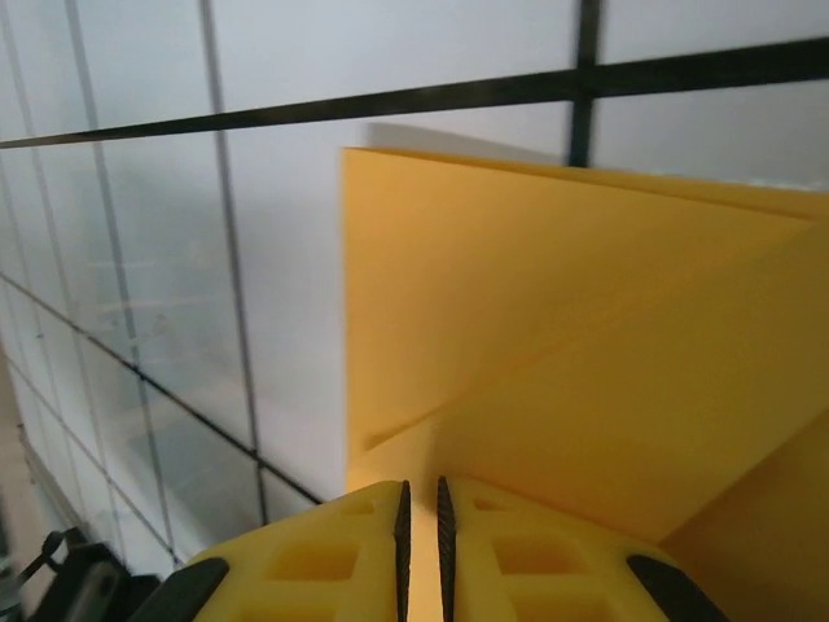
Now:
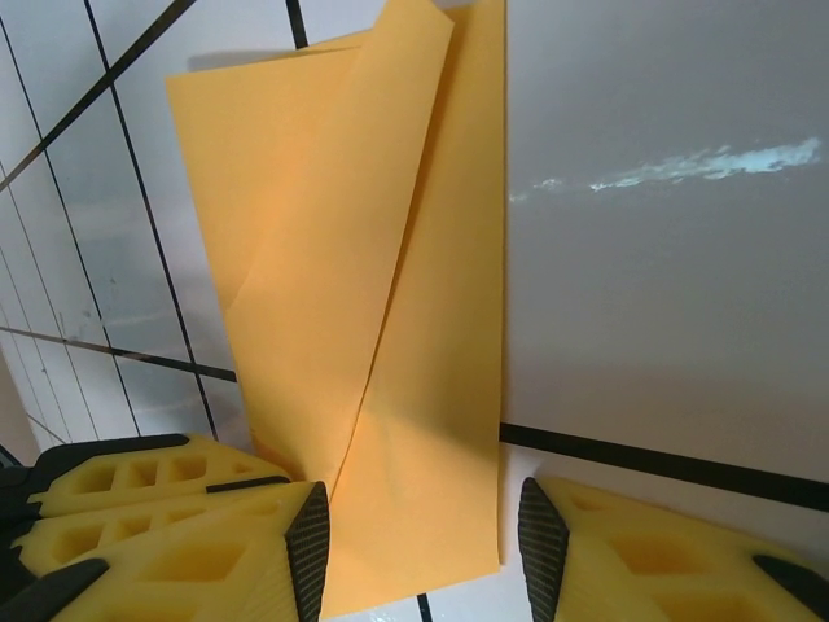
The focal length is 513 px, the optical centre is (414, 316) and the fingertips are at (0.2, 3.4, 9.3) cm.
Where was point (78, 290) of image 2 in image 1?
[107, 295]
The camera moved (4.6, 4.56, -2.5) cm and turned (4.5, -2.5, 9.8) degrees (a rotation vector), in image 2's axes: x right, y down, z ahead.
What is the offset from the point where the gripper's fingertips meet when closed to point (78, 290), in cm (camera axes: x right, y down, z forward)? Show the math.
In image 1: (107, 295)
Lens distortion: small
Corrected for the turn = (107, 295) rotated by (-4.5, 2.5, -9.8) degrees = (140, 385)
Shift in y = 385 - 290 = 95 px
Pixels from centre = 385 - 316 = 69 px
Depth = (focal length × move down - pixels from centre × move ahead) / shift = (513 × 4.56 - 69 × (-2.5)) / 95 = (2339.28 - (-172.5)) / 95 = 2511.78 / 95 = 26.4 cm
Right of the camera ≈ -17.5 cm
Down from the camera ≈ -1.3 cm
Offset = (right, down, depth) - fingertips = (-17.5, -1.3, 26.4) - (0.2, 3.4, 9.3) = (-17.7, -4.7, 17.1) cm
Is that point where the fingertips would close? no
